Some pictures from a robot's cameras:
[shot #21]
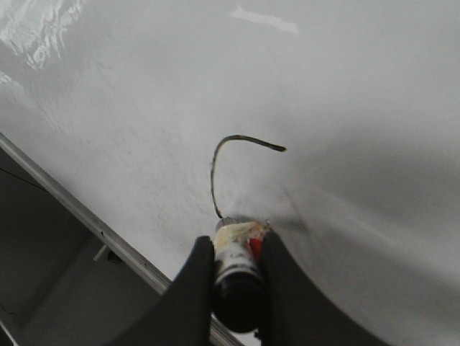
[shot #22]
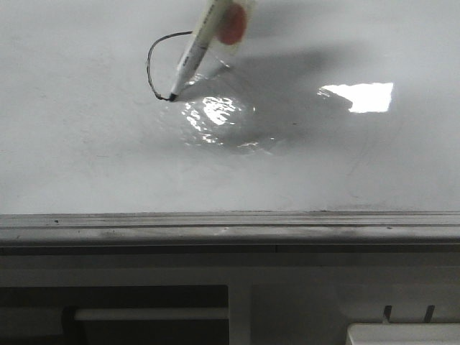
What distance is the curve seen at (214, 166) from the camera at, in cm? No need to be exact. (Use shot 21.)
22
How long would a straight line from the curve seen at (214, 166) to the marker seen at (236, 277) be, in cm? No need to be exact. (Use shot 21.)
14
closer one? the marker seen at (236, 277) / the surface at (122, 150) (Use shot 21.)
marker seen at (236, 277)
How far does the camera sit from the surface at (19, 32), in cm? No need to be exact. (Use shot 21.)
34
